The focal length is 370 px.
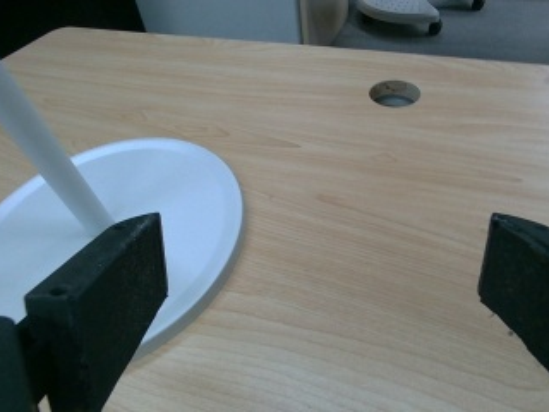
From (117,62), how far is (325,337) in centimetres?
45.1

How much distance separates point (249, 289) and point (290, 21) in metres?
1.374

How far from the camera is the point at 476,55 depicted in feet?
4.905

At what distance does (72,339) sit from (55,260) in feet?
0.777

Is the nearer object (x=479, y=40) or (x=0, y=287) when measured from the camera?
(x=0, y=287)

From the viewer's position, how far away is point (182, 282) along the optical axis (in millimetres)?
239

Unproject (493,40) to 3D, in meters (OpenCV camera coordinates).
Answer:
(0.946, -0.716, 1.558)

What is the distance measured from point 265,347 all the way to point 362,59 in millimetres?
338

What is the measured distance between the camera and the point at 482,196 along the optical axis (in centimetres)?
26.3

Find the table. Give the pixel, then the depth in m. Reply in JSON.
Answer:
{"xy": [395, 95], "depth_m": 0.370}

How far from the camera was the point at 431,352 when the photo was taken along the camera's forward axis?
0.647ft

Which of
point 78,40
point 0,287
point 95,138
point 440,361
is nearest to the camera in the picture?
point 440,361

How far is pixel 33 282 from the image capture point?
0.254m

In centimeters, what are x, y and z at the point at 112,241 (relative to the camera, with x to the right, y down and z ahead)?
(-3.4, 0.7, 7.9)

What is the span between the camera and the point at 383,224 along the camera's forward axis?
0.259m

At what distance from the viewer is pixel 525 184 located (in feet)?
0.873

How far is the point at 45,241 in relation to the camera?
0.279 meters

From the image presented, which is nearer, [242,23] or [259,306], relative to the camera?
[259,306]
